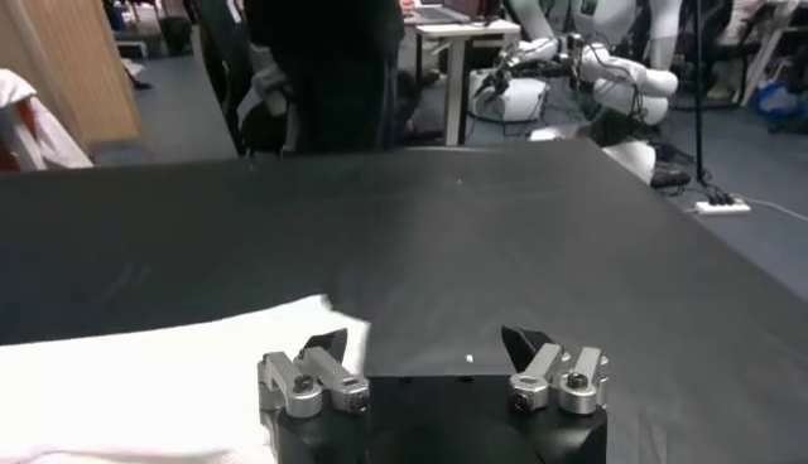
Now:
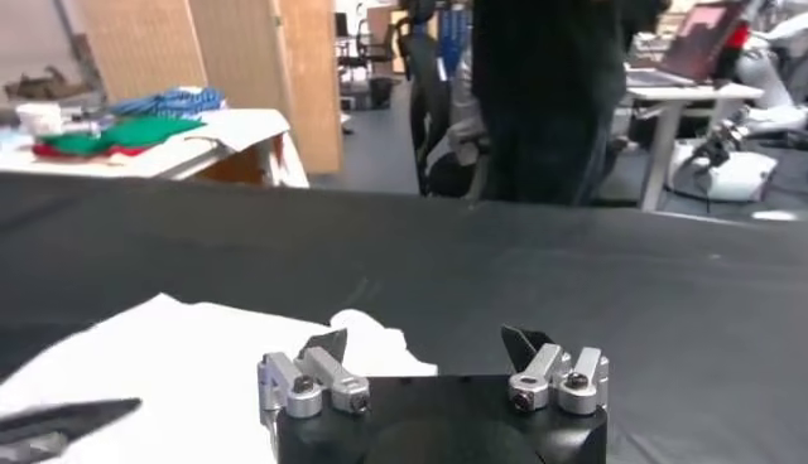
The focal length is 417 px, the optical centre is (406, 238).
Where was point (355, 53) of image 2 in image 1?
out of view
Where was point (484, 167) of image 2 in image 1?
[294, 115]
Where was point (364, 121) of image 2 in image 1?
[162, 72]
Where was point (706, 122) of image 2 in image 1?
[498, 52]
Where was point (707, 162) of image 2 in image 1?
[493, 90]
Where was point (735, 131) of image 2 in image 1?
[510, 61]
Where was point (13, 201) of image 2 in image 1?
out of view
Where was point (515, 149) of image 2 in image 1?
[312, 96]
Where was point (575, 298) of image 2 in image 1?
[345, 240]
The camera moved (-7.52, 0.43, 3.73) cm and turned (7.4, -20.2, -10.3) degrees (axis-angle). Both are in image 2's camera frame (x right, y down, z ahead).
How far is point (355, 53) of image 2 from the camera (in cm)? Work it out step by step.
Match in image 1: out of view, so can't triangulate
Depth by eye ≈ 570.1 cm
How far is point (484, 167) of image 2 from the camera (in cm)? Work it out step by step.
Match in image 1: (294, 115)
Lens distortion: small
Without the rotation = (294, 115) rotated by (-7.4, 20.2, 10.3) degrees = (462, 170)
Shift in x = 462 - 484 = -22 px
Pixels from centre = 462 - 406 = 56 px
Depth = (focal length * move right - pixels from centre * move ahead) / shift = (417 * (-7.52) - 56 * 3.73) / (-22) = (-3135.84 - 208.88) / (-22) = -3344.72 / (-22) = 152.0 cm
